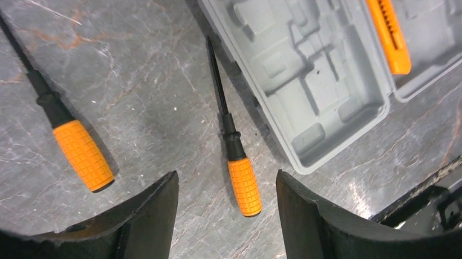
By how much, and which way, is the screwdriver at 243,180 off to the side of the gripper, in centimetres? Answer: Right: 1.3 centimetres.
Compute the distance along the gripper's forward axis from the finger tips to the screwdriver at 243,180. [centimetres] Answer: 4.1 centimetres.
